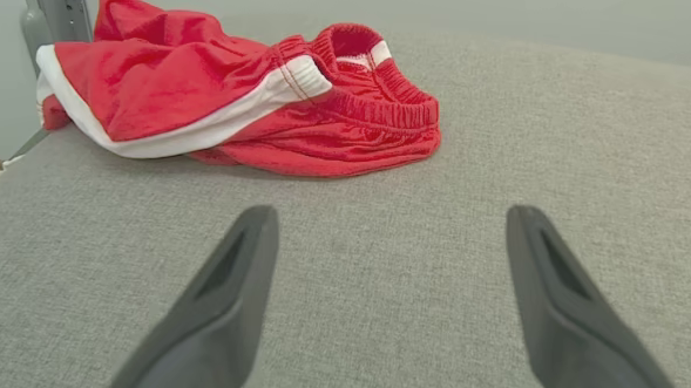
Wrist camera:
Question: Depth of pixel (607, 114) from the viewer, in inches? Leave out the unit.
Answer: 15.5

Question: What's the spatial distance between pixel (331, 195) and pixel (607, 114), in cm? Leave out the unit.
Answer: 21.5

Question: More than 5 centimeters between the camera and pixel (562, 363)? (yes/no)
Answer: yes

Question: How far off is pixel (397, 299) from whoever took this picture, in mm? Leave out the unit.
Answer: 262

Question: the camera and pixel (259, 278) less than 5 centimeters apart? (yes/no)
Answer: no

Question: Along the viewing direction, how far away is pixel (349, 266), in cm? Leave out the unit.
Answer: 27.5

